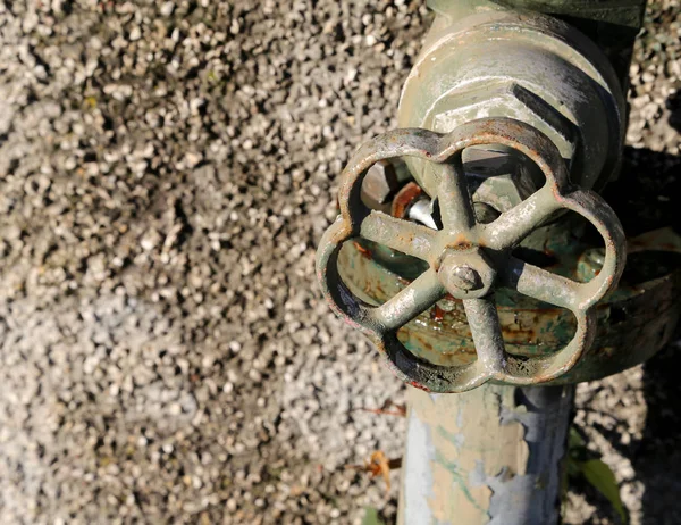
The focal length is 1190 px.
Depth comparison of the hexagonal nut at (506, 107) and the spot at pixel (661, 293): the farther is the spot at pixel (661, 293).
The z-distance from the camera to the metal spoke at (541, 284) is 0.314 metres.
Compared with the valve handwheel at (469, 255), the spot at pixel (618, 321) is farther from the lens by 0.068 metres.
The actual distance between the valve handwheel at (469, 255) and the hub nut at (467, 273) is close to 0.005 metres.
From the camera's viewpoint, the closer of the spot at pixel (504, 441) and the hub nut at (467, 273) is the hub nut at (467, 273).
